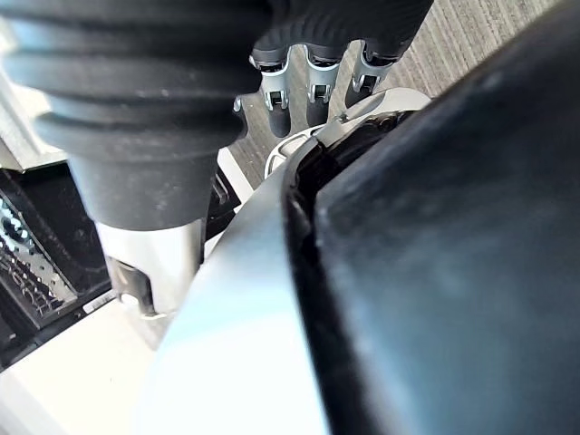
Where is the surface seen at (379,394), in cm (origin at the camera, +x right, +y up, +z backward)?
(1.4, -2.4, -4.0)

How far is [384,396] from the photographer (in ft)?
0.129

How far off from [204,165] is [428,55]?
2.141 ft

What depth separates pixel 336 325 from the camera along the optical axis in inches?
1.89

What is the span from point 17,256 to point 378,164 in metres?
0.702

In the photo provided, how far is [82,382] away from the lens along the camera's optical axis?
51.9 cm

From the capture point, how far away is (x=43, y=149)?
0.287 metres

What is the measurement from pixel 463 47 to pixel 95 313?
896 millimetres

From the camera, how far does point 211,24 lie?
0.152ft

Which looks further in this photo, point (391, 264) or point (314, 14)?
point (314, 14)

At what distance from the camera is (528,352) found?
0.94 inches

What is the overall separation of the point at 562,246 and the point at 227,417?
0.057m

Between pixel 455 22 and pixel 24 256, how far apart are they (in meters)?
0.927

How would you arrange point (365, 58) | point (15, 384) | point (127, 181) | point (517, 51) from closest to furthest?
point (517, 51), point (127, 181), point (365, 58), point (15, 384)

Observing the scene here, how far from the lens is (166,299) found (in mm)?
86

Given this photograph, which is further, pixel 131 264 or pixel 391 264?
pixel 131 264

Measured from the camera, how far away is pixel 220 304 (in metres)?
0.056

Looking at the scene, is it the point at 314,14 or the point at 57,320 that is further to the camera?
the point at 57,320

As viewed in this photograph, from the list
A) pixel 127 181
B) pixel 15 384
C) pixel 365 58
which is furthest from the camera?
pixel 15 384

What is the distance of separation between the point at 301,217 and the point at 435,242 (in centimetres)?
2.8

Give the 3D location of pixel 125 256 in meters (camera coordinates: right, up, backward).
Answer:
(-0.046, -0.008, -0.081)

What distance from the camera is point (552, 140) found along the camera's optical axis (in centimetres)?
3.9

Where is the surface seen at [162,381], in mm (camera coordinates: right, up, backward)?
(-25, -31, -56)
